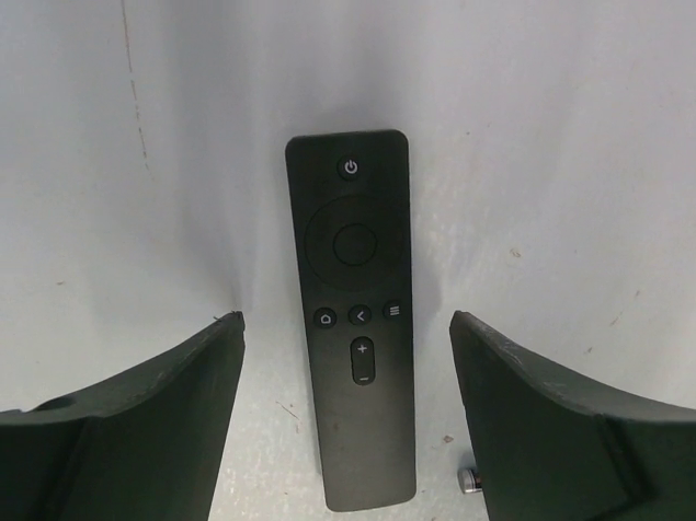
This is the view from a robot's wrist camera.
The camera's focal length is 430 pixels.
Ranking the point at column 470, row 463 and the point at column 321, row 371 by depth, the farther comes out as the point at column 470, row 463.
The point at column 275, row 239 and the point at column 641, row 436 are 11.7 centimeters apart.
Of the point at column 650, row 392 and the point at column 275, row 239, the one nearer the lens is the point at column 275, row 239.
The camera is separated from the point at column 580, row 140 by 14.9 centimeters.
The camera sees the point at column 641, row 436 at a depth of 5.1 centimeters.
